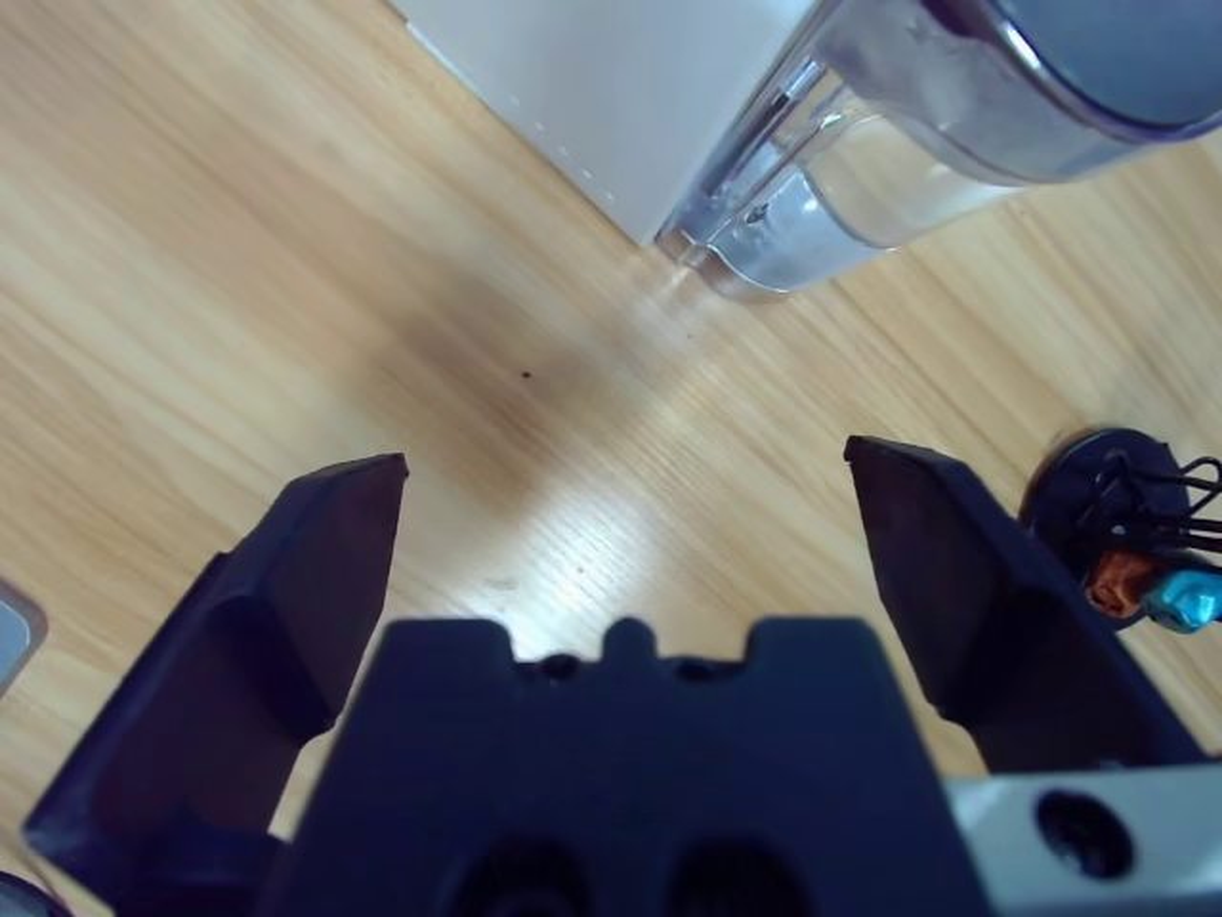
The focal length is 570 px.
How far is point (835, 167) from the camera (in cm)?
14.3
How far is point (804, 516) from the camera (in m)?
0.275
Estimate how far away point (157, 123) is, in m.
0.209
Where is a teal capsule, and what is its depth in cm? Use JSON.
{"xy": [1186, 602], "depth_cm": 23.4}
